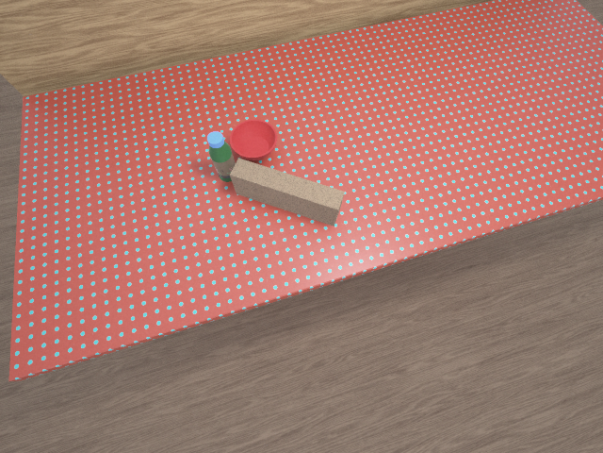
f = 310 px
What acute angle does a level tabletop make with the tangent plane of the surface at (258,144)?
Approximately 0 degrees.
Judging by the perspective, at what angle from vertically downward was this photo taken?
Approximately 23 degrees.
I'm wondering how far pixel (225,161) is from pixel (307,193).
Approximately 18 cm.
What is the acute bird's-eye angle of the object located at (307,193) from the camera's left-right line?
Approximately 20 degrees.
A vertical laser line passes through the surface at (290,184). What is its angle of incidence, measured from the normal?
Approximately 0 degrees.
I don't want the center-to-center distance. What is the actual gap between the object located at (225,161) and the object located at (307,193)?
Approximately 2 cm.
